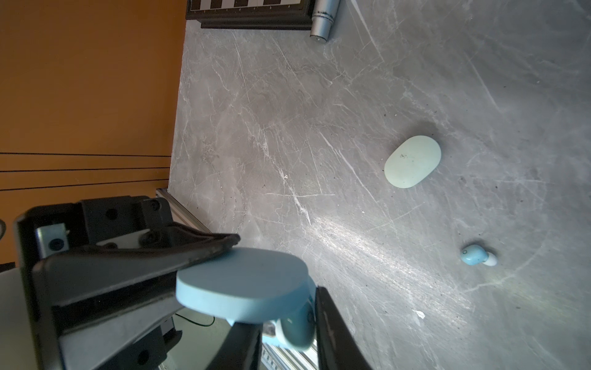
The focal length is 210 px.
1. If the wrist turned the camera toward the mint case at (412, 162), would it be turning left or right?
right
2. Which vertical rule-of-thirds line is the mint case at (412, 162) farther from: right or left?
left
